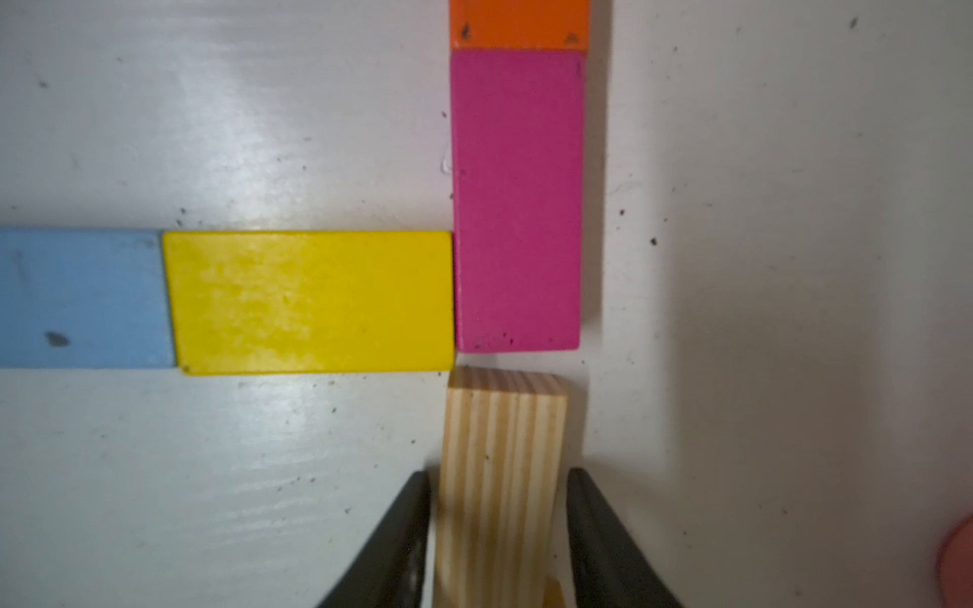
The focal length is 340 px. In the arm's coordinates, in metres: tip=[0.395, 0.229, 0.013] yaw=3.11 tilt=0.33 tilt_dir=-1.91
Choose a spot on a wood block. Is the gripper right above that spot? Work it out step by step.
Wood block: pixel (501, 421)
Spot straight below the gripper: (496, 492)
Error right in the image ≈ 0.001 m
Error up in the image ≈ 0.023 m
Image right, in the arm's axes = (cos(yaw), sin(yaw)) = (cos(3.11), sin(3.11)) = (-1.000, 0.032)
Image up, in the arm's axes = (-sin(yaw), cos(yaw)) = (-0.032, -1.000)
Move = error right * image right + error up * image up = 0.001 * (-1.000, 0.032) + 0.023 * (-0.032, -1.000) = (-0.002, -0.023) m
Goal = tip + move = (0.395, 0.229) + (-0.002, -0.023) = (0.393, 0.206) m
Length of the move = sqrt((-0.002)^2 + (-0.023)^2) = 0.023 m
Lined up (within 0.02 m)? 0.023 >= 0.02, so no
